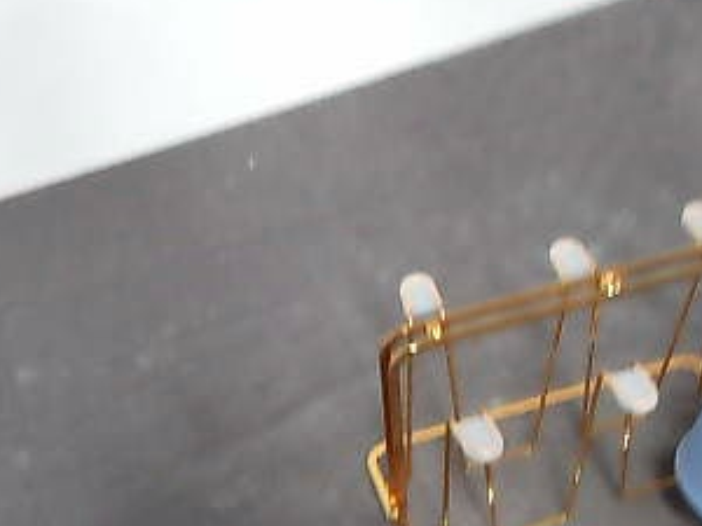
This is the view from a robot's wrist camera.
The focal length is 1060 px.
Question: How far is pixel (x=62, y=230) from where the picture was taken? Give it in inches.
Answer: 33.3 inches

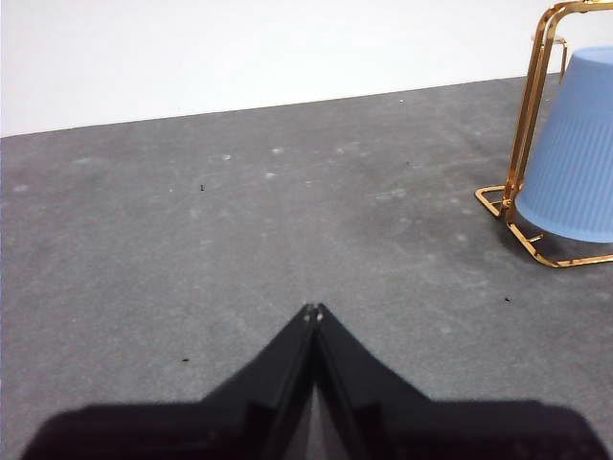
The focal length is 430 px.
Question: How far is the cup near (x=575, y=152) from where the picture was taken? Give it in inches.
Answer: 10.6 inches

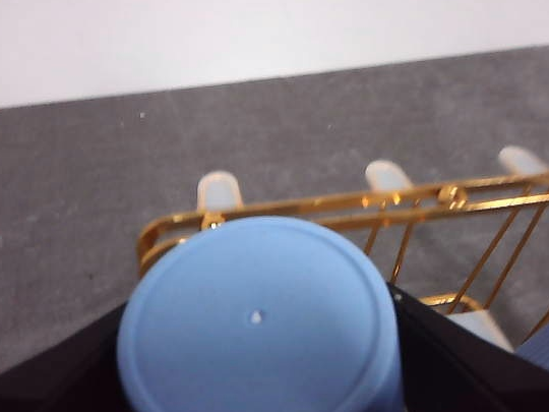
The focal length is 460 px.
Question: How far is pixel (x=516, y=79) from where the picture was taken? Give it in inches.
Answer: 26.7 inches

